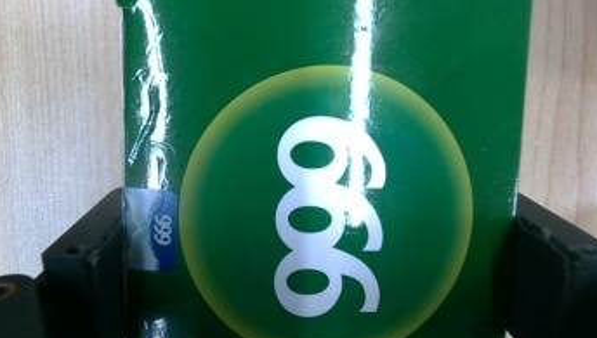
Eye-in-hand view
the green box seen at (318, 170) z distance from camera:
7.3cm
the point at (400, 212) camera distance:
7.5cm
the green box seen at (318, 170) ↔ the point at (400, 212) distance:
1.8cm
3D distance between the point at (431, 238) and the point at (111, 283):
6.2cm
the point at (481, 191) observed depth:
7.7cm
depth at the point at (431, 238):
7.7cm
